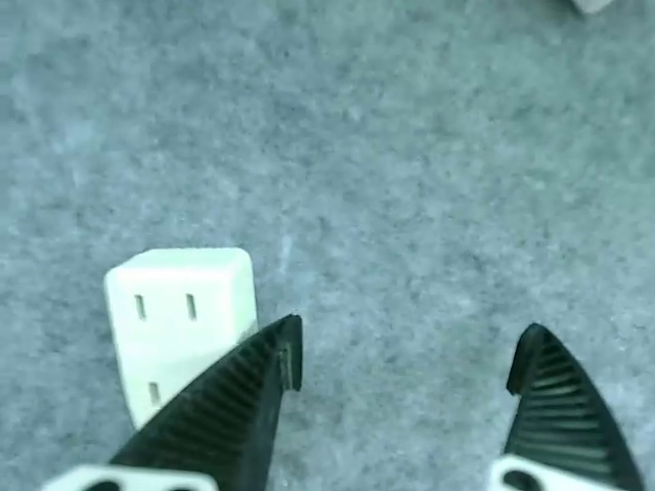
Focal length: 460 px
(1) Need depth of the spot at pixel (449, 358) from the camera.
A) 25.6 cm B) 13.5 cm C) 48.3 cm
Solution: B
(2) please estimate depth for the spot at pixel (89, 98)
A) 7.7 cm B) 12.1 cm
Solution: B
(3) From where this photo was taken, how far away is the spot at pixel (487, 272)?
A) 13.2 cm B) 6.6 cm
Solution: A
(4) Estimate the real-world distance between the spot at pixel (356, 139) and the spot at pixel (139, 194).
A) 3.7 cm B) 6.1 cm
Solution: B
(5) How far off is the spot at pixel (425, 280) from the spot at pixel (487, 272)?
A) 1.8 cm B) 0.8 cm C) 8.2 cm D) 3.9 cm
Solution: A
(6) Please compute the straight-line distance between the spot at pixel (89, 98) and the spot at pixel (449, 358).
A) 22.7 cm B) 12.2 cm C) 6.5 cm
Solution: B
